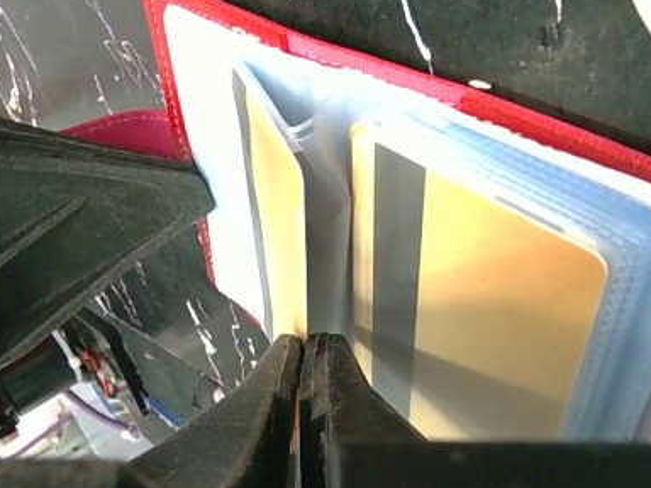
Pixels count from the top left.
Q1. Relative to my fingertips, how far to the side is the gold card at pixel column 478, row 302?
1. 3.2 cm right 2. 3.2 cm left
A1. 1. 3.2 cm right

